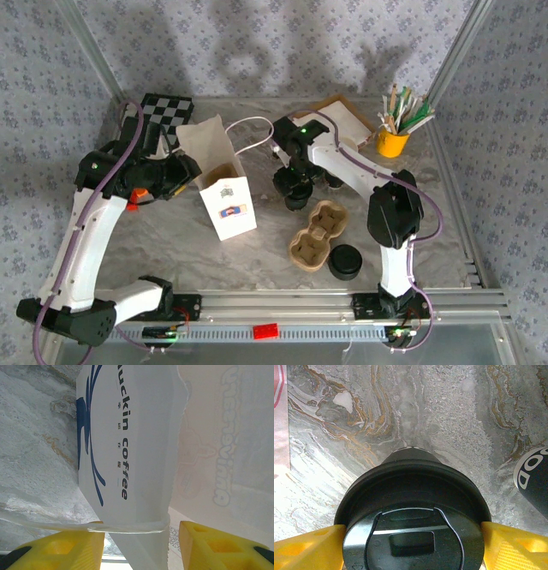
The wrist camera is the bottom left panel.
Q: Assess if point (202,426) is at a larger distance from the camera than the bag located at (129,429).
A. No
B. Yes
A: B.
Q: Camera-wise, point (195,404) or point (48,548), which is closer?
A. point (48,548)
B. point (195,404)
A: A.
Q: Quick one: point (17,376) or point (252,504), which is farther out from the camera?
A. point (17,376)
B. point (252,504)
A: A.
Q: What's the range from the camera to point (95,429)?
A. 20.9 cm
B. 37.4 cm
A: A.
Q: Depth to point (194,450), please.
A. 39.3 cm
B. 65.9 cm
C. 110.6 cm
D. 23.4 cm
A: D.
Q: Distance, the bag located at (129,429) to point (195,404)?
A. 24.4 cm
B. 9.6 cm
C. 15.3 cm
D. 39.1 cm
A: C.
